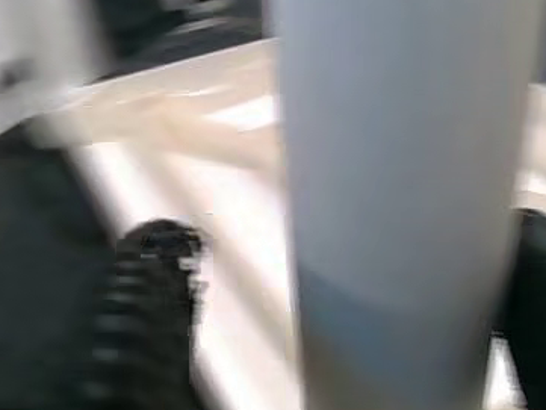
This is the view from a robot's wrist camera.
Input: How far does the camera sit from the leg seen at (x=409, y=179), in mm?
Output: 72 millimetres
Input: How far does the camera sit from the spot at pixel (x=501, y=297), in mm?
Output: 83 millimetres
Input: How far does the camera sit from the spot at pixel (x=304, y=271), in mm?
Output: 87 millimetres
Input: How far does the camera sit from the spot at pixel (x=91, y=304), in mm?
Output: 81 millimetres
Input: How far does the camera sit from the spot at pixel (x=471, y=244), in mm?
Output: 76 millimetres
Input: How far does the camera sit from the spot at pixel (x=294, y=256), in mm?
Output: 88 millimetres
